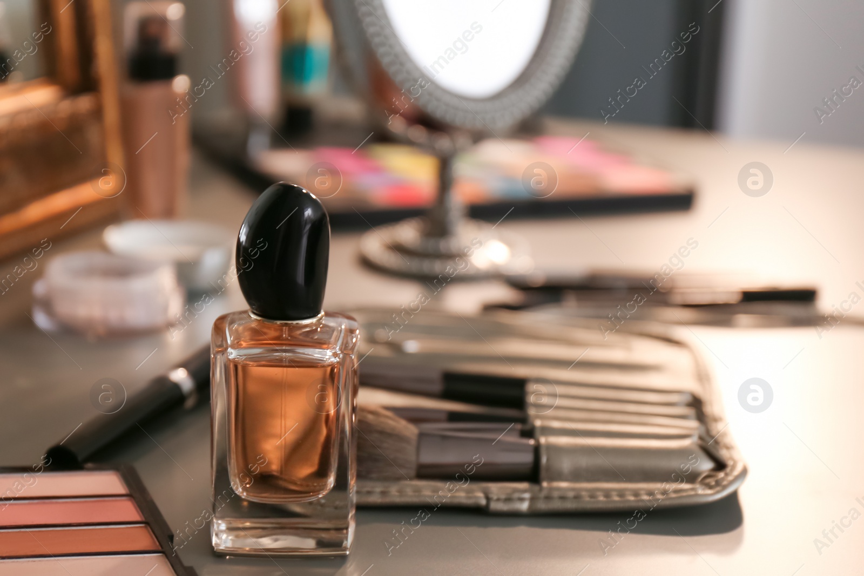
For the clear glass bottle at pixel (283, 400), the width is 4.3 cm.
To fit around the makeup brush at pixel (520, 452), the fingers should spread 1.9 cm.
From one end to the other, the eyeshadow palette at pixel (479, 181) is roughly 29.5 cm.
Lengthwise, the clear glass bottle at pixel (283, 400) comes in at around 11.2 cm.
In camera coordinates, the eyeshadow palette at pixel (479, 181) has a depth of 76.5 cm.
